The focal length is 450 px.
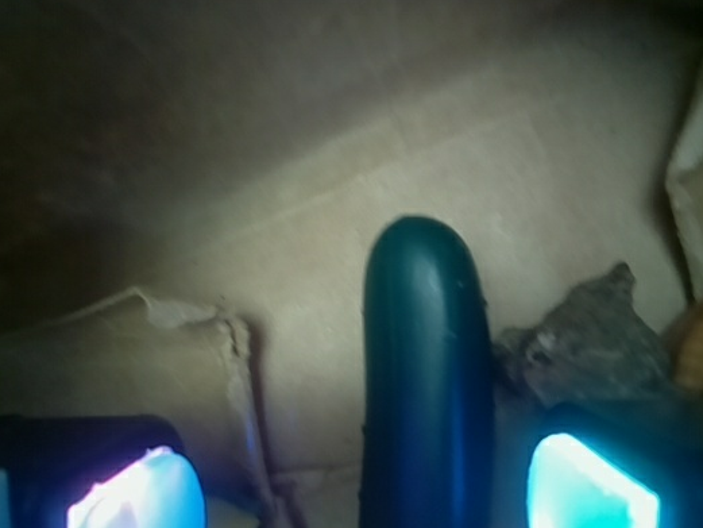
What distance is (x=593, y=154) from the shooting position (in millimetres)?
103

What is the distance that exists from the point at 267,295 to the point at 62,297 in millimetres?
51

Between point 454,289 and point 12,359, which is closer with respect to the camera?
point 454,289

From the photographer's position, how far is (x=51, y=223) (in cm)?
10.0

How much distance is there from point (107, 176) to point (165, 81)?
0.026 metres

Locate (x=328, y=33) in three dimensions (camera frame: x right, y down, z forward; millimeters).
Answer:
(-5, -50, 97)

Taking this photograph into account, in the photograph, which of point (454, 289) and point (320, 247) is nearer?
point (454, 289)

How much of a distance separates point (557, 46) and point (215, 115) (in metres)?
0.083

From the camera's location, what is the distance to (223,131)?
0.336 ft

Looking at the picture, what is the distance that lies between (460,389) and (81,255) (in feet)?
0.301

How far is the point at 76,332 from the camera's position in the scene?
0.102 meters

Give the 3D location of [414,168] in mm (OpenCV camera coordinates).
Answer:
(15, -22, 105)

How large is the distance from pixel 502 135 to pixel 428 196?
0.074 ft

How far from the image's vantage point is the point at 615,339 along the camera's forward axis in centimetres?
7.5

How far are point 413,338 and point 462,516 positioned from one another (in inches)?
1.28

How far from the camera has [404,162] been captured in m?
0.106

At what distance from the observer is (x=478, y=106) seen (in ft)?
0.349

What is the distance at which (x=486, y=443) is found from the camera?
79mm

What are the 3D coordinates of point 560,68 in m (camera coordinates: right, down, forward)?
(0.050, -0.047, 0.106)

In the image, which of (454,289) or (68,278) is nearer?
(454,289)

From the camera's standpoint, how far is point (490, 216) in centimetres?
10.3
